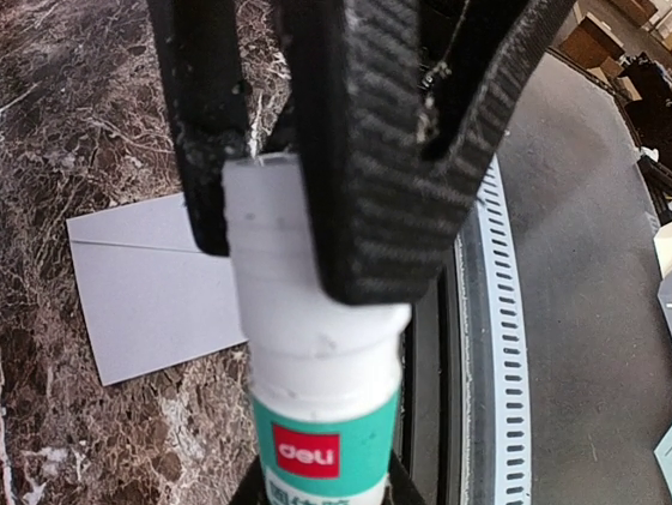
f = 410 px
(1) What distance is the surface at (494, 181) from the camera at?
Solution: Around 382 mm
(2) For this image, is the camera closer to the surface at (141, 456) or not, when compared with the surface at (588, 326)? Yes or no?
Solution: Yes
(3) Check whether the distance from the camera to the surface at (180, 474) is below 370 mm. Yes or no?
Solution: Yes
(4) Estimate the true distance between the surface at (284, 313) and the surface at (588, 326).
Solution: Around 398 mm
(5) Is the surface at (31, 485) or the surface at (284, 313) the nearer one?
Solution: The surface at (284, 313)
(6) i need the depth for the surface at (502, 264)
Solution: Around 337 mm
